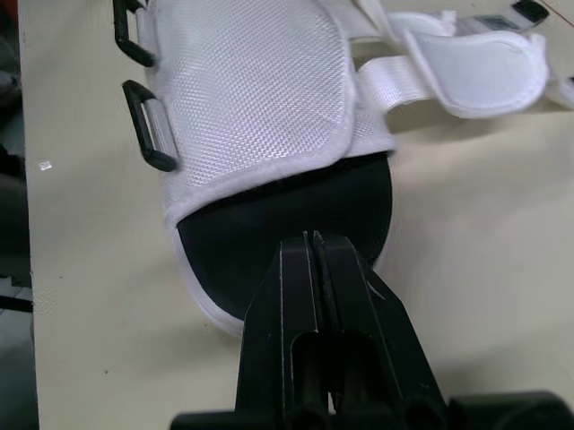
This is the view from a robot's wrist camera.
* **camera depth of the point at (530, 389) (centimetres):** 12
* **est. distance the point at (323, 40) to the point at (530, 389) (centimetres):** 14
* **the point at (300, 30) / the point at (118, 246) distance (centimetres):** 11
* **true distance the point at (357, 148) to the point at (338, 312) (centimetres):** 7
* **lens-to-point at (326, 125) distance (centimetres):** 11
